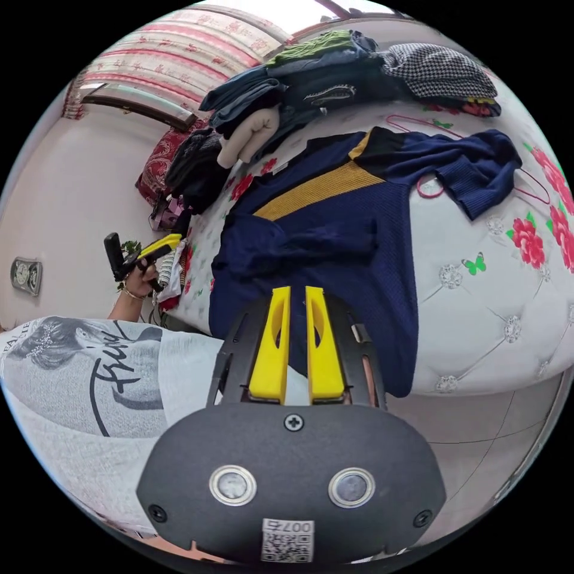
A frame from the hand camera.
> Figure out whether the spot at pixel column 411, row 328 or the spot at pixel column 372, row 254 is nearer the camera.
the spot at pixel column 411, row 328
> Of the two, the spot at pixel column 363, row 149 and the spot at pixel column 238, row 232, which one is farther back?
the spot at pixel column 238, row 232
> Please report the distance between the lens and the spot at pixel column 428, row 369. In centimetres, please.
15.7 centimetres
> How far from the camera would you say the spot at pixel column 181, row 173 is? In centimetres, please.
60.7 centimetres
